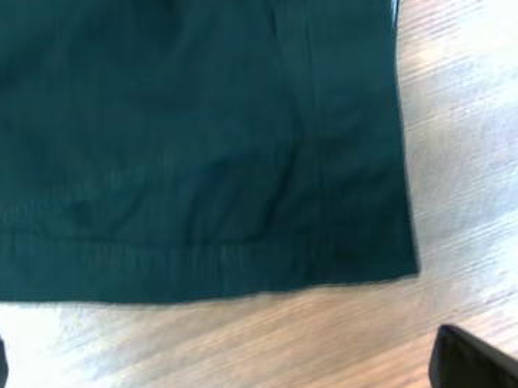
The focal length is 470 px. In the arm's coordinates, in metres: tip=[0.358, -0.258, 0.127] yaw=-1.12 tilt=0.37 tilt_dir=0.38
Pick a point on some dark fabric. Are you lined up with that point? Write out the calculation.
Dark fabric: at (83, 104)
Spot straight below the gripper: (213, 231)
Offset right in the image ≈ -0.059 m
Offset up in the image ≈ 0.060 m
Image right, in the arm's axes = (cos(yaw), sin(yaw)) = (cos(-1.12), sin(-1.12)) = (0.436, -0.900)
Image up, in the arm's axes = (-sin(yaw), cos(yaw)) = (0.900, 0.436)
Move = offset right * image right + offset up * image up = -0.059 * (0.436, -0.900) + 0.060 * (0.900, 0.436) = (0.028, 0.079) m
Goal = tip + move = (0.358, -0.258) + (0.028, 0.079) = (0.386, -0.179) m
Distance to move = sqrt(0.028^2 + 0.079^2) = 0.084 m
Lined up (within 0.02 m)? 0.084 >= 0.02, so no
